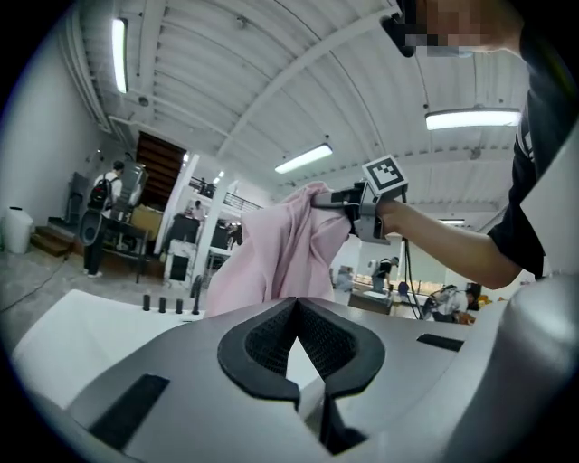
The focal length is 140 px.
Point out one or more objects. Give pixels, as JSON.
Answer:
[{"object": "cloth", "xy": [272, 253]}]

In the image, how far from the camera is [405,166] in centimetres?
169.0

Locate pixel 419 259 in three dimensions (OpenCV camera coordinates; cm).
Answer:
(456.2, 110.7, 386.7)

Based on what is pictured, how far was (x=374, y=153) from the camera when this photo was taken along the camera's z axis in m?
1.896

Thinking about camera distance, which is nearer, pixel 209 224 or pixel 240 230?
pixel 209 224

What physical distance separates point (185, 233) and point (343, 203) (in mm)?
3267

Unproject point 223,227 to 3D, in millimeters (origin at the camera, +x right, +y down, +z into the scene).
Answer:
(-1731, -55, 3111)

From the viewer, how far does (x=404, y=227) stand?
8.52 inches

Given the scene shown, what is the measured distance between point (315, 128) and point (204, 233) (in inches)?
110.63

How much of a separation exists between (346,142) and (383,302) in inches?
89.99

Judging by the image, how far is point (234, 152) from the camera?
8.622 ft

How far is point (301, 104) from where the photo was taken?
1.392 metres

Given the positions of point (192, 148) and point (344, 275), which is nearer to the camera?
point (192, 148)

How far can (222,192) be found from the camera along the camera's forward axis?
2.779 meters

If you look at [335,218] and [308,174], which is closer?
[335,218]

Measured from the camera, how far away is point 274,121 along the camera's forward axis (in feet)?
5.717

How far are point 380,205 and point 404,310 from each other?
4.902 metres

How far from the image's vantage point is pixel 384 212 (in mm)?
228
